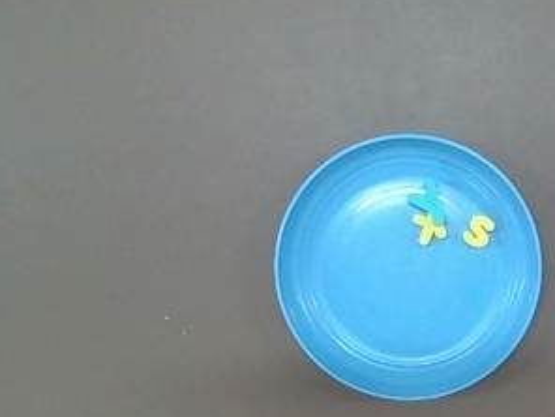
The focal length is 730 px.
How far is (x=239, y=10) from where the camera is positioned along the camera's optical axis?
1.891ft

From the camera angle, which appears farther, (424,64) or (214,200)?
(214,200)

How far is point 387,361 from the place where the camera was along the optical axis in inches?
21.41

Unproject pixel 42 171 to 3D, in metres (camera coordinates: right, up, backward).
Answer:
(-0.179, 0.026, -0.613)

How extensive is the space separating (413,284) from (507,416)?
12.9cm

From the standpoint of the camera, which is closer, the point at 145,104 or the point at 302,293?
the point at 302,293

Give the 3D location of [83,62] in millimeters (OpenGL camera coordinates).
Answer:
(-143, 108, -603)

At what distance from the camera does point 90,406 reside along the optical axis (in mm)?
610

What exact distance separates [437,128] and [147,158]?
0.736 feet

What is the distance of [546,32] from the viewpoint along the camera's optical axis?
52.7cm

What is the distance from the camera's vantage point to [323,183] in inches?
21.43

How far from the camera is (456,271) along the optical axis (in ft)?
1.757

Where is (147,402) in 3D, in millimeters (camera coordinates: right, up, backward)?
(-104, -158, -599)

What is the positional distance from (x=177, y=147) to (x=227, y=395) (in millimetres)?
197

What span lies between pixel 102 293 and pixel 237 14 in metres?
0.240

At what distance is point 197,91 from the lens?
1.918 feet

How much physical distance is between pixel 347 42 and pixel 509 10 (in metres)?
0.121

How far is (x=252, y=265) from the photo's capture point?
57.8cm

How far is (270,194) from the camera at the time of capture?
0.574 metres

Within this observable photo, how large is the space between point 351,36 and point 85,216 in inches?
9.81
